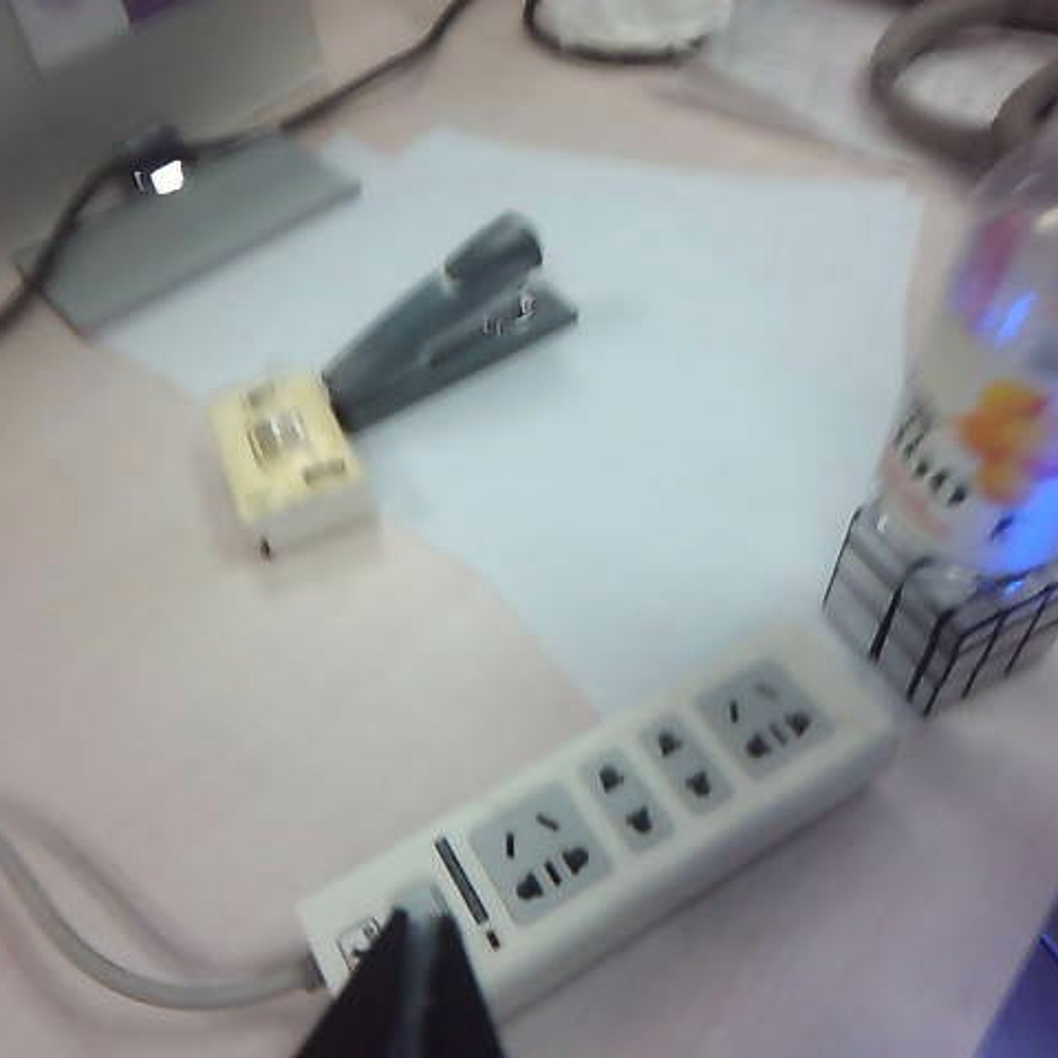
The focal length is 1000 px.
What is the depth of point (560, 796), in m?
0.320
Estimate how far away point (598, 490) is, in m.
0.446
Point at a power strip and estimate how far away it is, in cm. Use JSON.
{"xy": [556, 865], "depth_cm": 30.7}
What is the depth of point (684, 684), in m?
0.345
